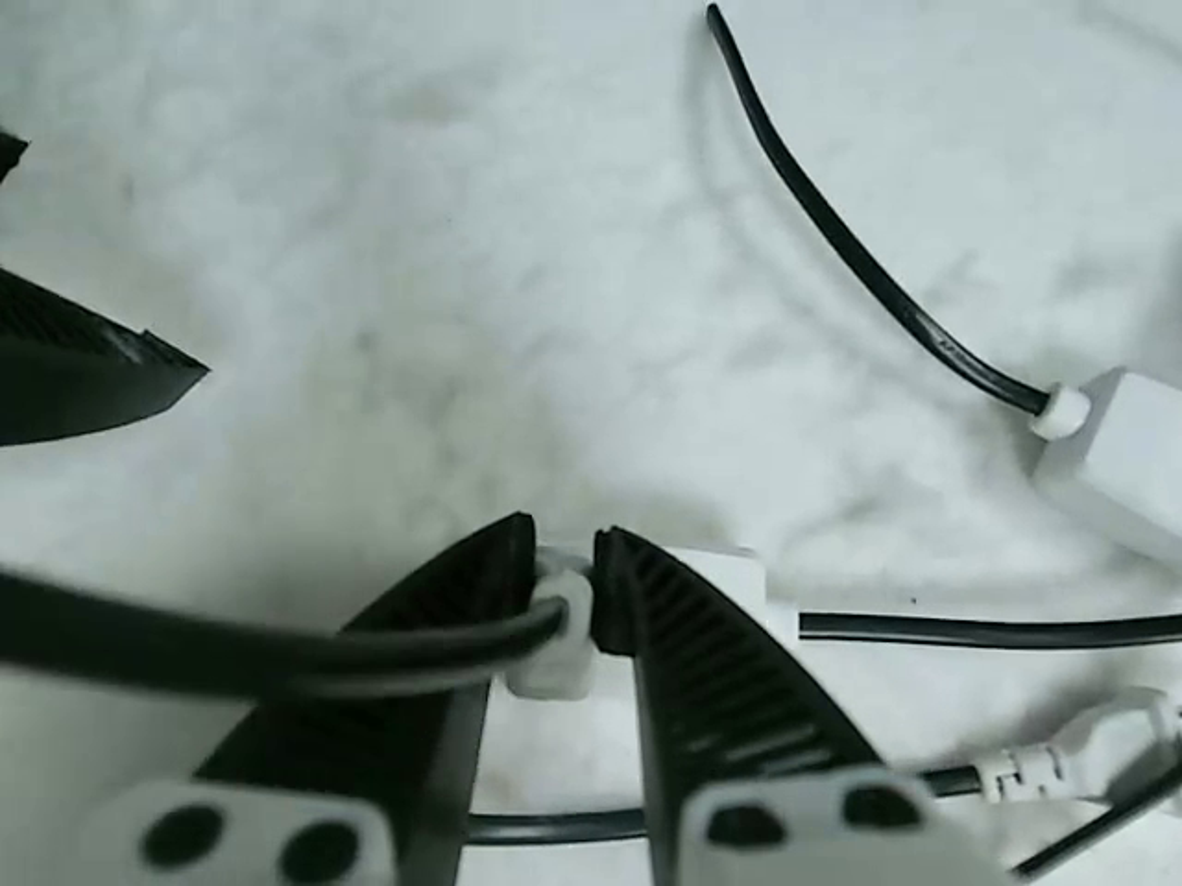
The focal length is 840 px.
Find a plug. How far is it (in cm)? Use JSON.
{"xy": [1110, 466], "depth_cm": 16.4}
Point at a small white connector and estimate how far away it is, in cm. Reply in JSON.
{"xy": [1121, 742], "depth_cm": 15.9}
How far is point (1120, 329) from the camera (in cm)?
19.3
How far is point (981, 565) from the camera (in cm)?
17.7
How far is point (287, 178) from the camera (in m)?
0.20
